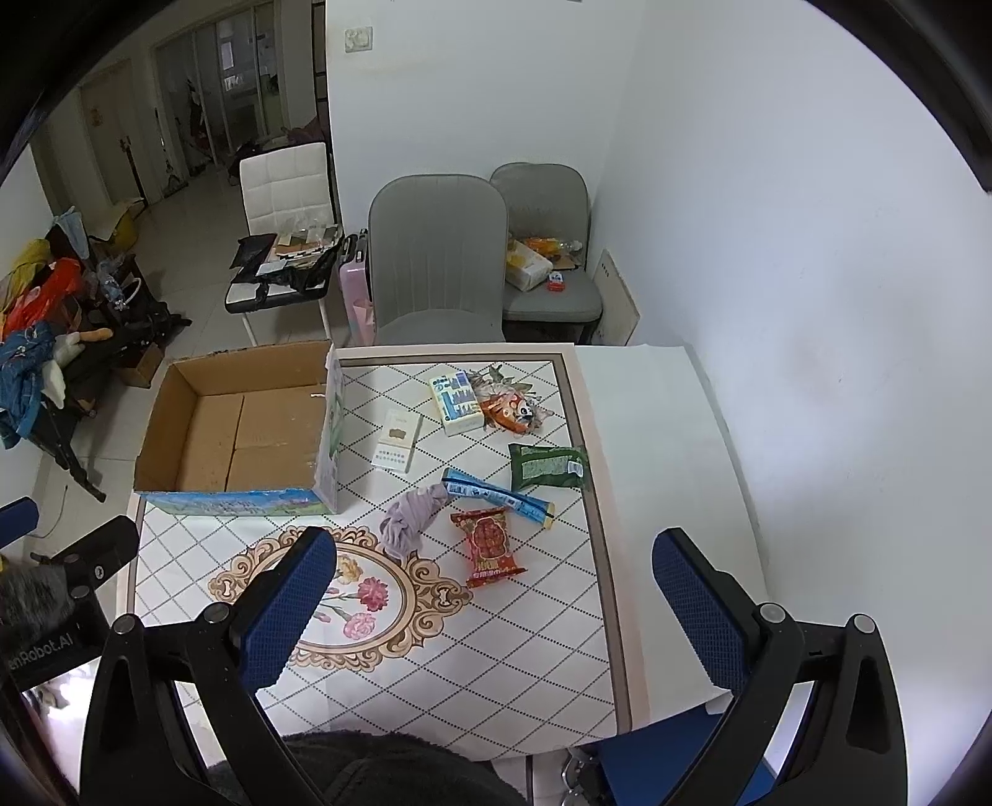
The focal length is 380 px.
Q: Teleop here, how wide is the green snack bag located at (532, 465) so I can set the jaws in cm? A rough figure will do.
A: Around 6 cm.
Q: Please tell me the depth of the green snack bag located at (532, 465) as seen from the camera. Use cm. A rough figure will do.
A: Around 57 cm.
Q: What size is the green snack bag located at (532, 465) along its longest edge in cm? A rough figure will do.
A: Around 12 cm.
Q: Work out how far the red snack bag located at (487, 532) is from the camera's viewpoint. Use cm. A rough figure will do.
A: Around 51 cm.
